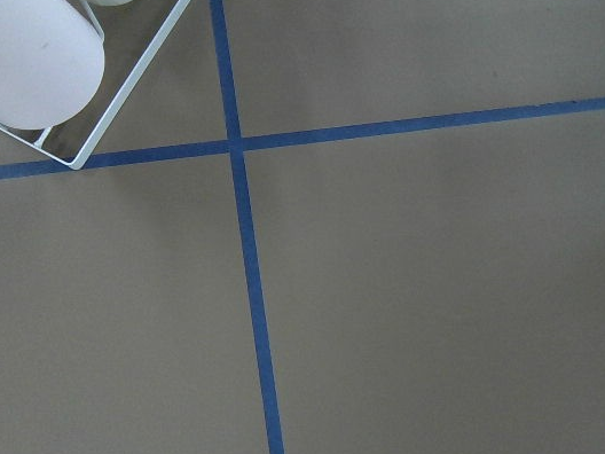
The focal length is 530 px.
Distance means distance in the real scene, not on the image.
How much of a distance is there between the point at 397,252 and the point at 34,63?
0.834ft

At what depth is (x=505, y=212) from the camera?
39.8 centimetres

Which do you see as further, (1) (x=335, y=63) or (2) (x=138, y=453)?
(1) (x=335, y=63)

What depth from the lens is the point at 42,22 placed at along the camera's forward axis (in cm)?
25.7

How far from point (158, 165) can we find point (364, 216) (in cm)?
15.3

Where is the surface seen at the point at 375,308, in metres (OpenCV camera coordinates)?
(0.053, 0.060, 0.384)

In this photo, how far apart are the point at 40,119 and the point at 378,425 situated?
289 mm

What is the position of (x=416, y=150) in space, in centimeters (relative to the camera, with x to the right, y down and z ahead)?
(8.6, -5.7, 40.0)

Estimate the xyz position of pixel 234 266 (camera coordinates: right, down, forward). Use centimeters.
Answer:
(-4.8, 2.8, 38.2)

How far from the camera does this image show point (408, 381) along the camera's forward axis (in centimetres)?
37.9

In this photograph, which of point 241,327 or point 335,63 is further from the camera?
point 335,63

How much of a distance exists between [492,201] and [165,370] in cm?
26.8

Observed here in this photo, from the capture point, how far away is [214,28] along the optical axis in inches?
15.88

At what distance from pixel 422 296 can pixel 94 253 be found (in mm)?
235

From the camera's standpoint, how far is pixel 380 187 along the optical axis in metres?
0.395

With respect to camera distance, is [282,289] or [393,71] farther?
[393,71]

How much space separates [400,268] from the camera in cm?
38.9

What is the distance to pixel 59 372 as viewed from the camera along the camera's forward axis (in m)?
0.367

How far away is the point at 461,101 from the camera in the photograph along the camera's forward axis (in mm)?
407

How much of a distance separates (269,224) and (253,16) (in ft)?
0.515

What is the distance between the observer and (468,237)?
39.4cm
